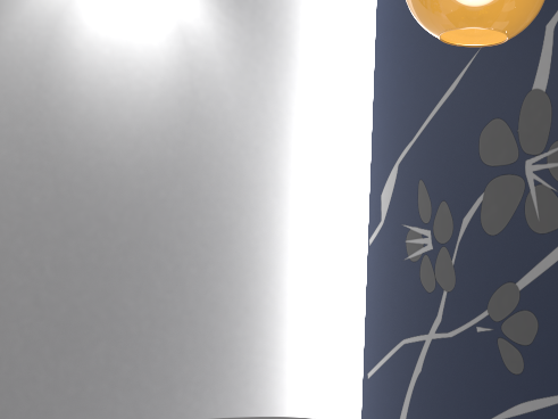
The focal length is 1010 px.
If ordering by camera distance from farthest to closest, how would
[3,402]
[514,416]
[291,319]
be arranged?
1. [291,319]
2. [3,402]
3. [514,416]

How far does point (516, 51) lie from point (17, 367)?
278cm

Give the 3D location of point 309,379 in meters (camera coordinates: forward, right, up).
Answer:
(5.66, 0.17, -0.95)

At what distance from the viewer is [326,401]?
224 inches

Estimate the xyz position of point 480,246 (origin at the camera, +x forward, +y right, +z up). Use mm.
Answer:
(4691, 948, -174)

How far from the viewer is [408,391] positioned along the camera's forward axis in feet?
16.7

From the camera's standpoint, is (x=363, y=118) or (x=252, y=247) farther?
(x=363, y=118)

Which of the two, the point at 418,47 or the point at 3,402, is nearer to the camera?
the point at 3,402

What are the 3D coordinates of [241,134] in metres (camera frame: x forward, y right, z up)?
(5.55, -0.20, 0.41)

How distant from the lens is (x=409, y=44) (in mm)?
5345

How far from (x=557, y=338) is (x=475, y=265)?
0.64m

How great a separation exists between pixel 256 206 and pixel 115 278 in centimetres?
88

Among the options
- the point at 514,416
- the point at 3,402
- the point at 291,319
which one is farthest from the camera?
the point at 291,319

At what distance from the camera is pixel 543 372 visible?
4.24 meters

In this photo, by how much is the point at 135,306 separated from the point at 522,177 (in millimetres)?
2061

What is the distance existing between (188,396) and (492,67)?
2291 mm

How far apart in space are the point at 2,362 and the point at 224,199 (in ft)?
4.60

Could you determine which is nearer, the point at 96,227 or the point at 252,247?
the point at 96,227

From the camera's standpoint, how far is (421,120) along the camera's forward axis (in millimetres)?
5197

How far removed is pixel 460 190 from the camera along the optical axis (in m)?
4.85

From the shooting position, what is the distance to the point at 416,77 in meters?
5.26

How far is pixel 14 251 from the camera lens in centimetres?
493

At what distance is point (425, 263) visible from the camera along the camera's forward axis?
5056mm
